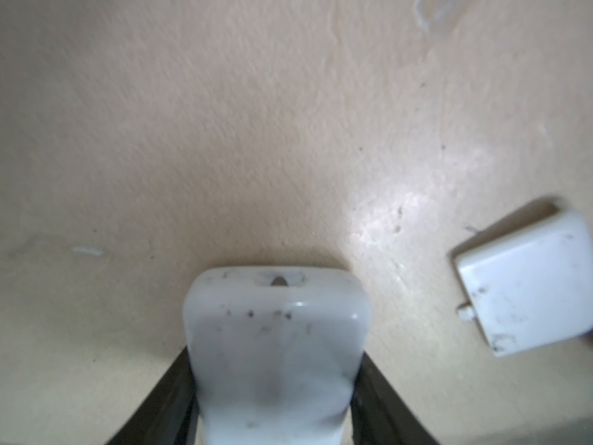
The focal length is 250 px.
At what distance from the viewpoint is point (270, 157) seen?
66 millimetres

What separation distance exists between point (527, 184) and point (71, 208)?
12.8 cm

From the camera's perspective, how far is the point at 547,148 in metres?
0.071

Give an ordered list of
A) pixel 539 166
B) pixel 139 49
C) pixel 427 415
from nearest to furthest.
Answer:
1. pixel 139 49
2. pixel 539 166
3. pixel 427 415

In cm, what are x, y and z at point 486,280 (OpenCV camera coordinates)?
(5.5, 1.6, 7.9)

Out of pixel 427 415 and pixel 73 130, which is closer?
pixel 73 130

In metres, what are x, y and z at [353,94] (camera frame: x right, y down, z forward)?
(0.013, -0.029, 0.061)

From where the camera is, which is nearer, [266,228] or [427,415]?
[266,228]

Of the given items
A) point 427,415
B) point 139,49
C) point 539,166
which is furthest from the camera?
point 427,415

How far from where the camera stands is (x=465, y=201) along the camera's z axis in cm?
7.6

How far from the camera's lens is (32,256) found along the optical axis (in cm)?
7.0

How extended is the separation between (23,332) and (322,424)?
108mm

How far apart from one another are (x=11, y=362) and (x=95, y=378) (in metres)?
0.031

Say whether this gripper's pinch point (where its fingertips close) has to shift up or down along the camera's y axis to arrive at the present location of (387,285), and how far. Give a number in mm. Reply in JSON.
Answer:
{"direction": "up", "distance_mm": 29}

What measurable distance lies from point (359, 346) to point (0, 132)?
0.109 meters

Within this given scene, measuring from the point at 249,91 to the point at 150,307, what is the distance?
2.83 inches

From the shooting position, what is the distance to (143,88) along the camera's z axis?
5.7 centimetres

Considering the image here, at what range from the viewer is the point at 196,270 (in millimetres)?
76

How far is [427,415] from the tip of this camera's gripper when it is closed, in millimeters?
74

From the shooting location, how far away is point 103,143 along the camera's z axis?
61 mm

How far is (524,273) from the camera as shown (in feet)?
0.258

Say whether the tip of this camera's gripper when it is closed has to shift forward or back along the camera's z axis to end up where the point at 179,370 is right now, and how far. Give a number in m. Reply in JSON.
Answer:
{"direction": "back", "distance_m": 0.022}

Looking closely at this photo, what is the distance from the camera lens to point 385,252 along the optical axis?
8.0cm

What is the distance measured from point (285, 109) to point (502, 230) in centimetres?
7.2

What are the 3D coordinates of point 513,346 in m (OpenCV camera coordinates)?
(0.070, 0.038, 0.090)

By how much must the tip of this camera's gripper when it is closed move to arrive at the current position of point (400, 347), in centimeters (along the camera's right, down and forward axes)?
(4.8, -0.6, 0.2)

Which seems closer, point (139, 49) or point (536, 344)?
point (139, 49)
